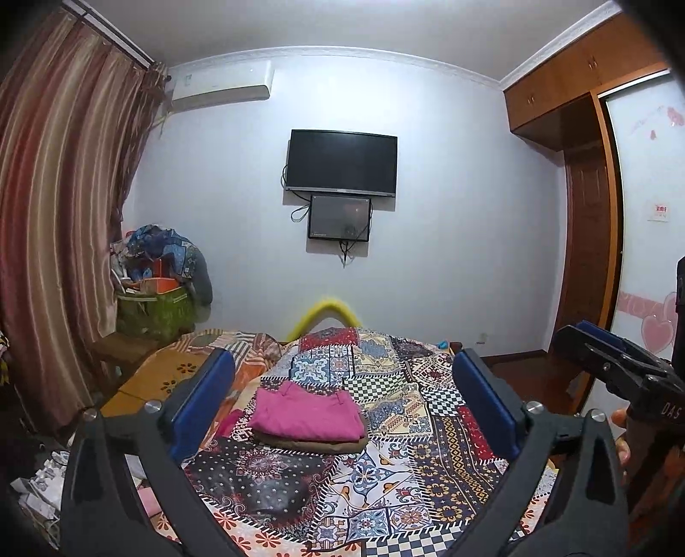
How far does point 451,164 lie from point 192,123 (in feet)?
6.673

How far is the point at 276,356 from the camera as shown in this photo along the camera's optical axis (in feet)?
3.849

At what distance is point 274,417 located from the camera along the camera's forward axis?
51.8cm

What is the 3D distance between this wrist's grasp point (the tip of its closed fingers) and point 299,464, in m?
0.441

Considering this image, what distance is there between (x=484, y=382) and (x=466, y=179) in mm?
2012

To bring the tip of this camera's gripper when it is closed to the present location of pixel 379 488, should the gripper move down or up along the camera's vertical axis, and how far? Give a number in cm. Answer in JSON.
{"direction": "down", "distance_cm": 34.5}

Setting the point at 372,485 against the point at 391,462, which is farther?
the point at 391,462

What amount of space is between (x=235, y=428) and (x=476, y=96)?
2594 millimetres

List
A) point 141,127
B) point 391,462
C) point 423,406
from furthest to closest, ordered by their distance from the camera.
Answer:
point 141,127, point 423,406, point 391,462

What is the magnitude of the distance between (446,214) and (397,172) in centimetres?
46.8

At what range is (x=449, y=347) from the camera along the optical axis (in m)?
1.214

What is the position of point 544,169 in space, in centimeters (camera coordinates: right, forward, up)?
(185.5, 175.5, 97.9)

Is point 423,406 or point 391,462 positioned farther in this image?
point 423,406

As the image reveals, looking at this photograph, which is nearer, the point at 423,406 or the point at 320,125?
the point at 423,406

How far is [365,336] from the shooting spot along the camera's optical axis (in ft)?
3.488

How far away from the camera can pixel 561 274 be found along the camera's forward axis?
6.013 ft

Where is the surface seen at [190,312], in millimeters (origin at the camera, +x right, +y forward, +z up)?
(-1097, 1644, -265)

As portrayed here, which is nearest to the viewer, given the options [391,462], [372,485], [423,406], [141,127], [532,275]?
[372,485]

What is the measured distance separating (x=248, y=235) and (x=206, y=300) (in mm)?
564

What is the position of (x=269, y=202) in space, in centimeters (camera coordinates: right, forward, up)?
(-51.2, 170.1, 50.5)

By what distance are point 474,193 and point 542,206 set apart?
788mm

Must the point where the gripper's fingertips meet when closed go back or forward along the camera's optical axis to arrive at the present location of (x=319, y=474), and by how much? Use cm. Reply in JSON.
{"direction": "forward", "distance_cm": 26.4}

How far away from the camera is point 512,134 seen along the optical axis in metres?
1.695

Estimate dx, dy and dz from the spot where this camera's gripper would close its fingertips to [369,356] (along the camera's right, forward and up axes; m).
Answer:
(0.092, 0.795, -0.259)

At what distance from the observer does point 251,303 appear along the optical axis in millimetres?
1793

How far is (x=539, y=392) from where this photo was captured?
4.690 ft

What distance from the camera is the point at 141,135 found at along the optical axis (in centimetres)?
140.9
